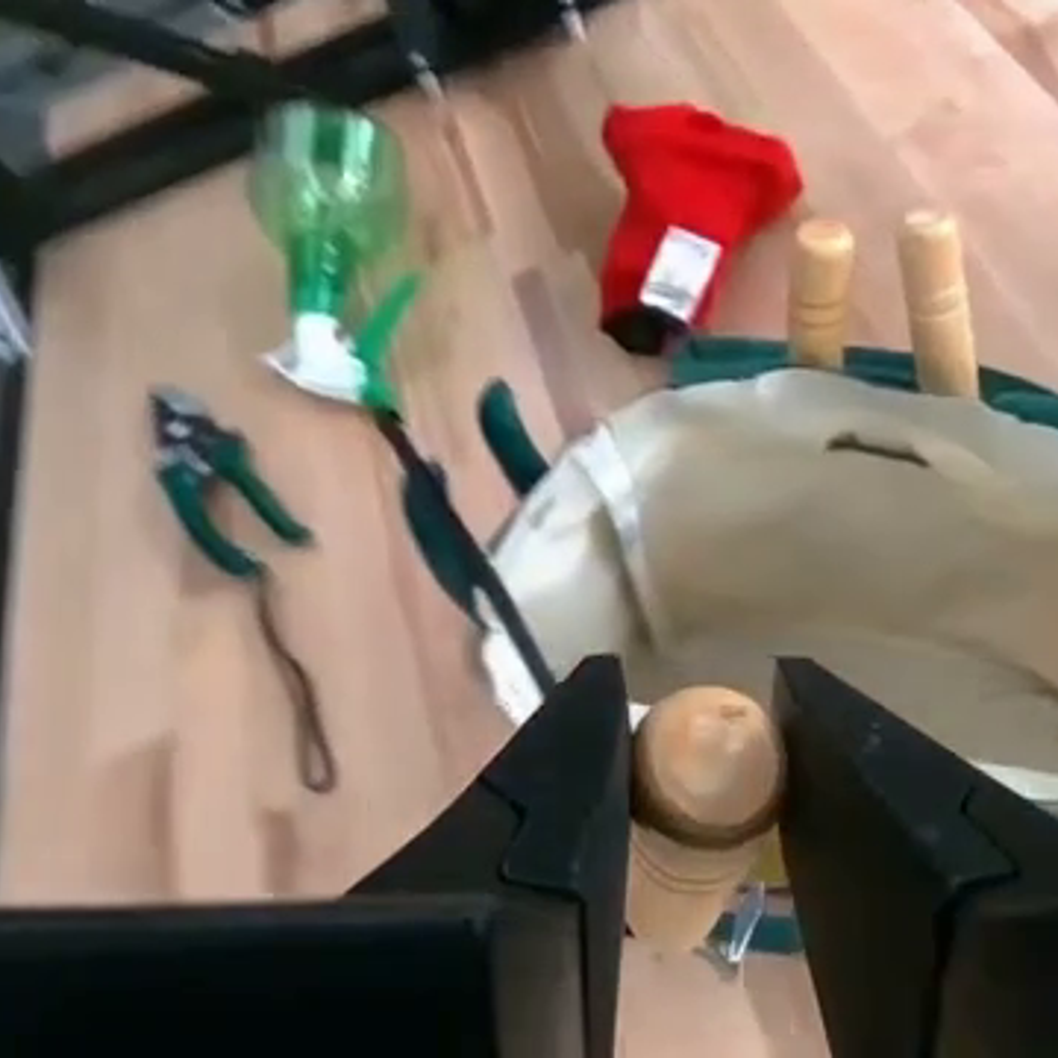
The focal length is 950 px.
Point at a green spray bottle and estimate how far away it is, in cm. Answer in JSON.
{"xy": [324, 174], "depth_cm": 53.7}
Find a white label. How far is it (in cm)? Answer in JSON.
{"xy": [692, 254], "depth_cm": 44.8}
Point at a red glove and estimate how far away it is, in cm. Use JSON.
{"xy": [709, 174], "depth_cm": 47.1}
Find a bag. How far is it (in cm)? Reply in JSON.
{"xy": [991, 627], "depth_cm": 31.9}
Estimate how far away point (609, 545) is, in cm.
30.8
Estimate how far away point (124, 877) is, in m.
0.42
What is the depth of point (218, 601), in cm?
48.4
